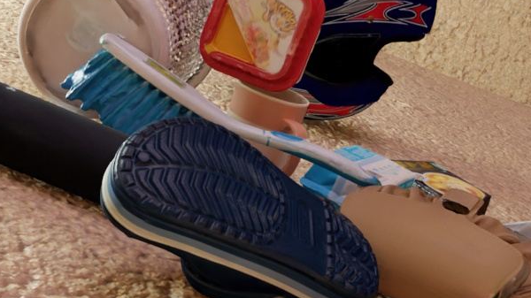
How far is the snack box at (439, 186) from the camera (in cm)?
104.2
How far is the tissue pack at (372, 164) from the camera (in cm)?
91.3
